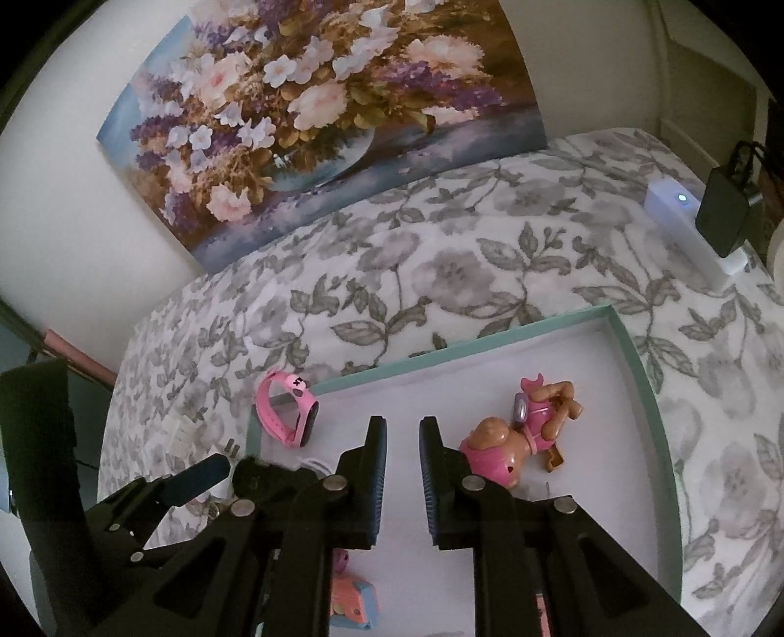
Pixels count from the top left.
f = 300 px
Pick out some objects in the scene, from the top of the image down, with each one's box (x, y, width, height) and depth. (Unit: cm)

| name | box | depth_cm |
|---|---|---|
| white tray with green rim | [247, 306, 435, 331] | 13.4 |
| pink wristband | [255, 369, 63, 78] | 20.8 |
| pink toy doll | [460, 374, 122, 115] | 14.0 |
| white power strip | [162, 410, 36, 49] | 29.2 |

